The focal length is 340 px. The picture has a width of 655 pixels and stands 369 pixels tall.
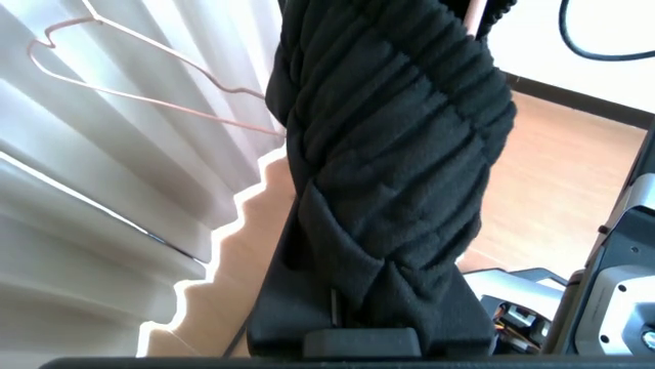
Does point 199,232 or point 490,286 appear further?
point 199,232

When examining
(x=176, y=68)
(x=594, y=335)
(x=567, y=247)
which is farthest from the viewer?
(x=567, y=247)

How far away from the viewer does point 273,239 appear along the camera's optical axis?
4.701 feet

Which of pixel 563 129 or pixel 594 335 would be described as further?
pixel 563 129

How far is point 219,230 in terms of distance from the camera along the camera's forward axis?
144.9 centimetres

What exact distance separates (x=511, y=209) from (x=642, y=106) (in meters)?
0.68

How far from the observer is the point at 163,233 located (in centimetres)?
111.8

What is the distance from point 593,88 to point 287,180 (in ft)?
4.54

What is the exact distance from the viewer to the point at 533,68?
149.1cm

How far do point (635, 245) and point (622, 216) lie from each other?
3.6 centimetres

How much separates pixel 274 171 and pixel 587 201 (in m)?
1.30

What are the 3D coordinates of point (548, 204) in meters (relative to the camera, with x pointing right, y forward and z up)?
(0.888, 1.305, -0.079)

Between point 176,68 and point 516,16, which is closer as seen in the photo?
point 176,68

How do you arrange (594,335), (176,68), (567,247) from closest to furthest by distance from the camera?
(594,335)
(176,68)
(567,247)

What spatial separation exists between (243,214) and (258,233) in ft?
0.40

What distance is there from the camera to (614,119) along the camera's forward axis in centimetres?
141.8

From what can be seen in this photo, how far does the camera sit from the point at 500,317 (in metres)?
0.98

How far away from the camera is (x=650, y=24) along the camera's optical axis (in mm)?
1130

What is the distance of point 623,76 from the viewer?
1292 millimetres

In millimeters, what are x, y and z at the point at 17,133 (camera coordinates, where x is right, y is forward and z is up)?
(-596, 645, 99)

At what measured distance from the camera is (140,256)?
1.06 meters

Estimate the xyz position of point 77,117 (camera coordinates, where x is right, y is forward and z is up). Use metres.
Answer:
(-0.542, 0.728, 0.148)

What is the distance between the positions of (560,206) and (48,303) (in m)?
1.70
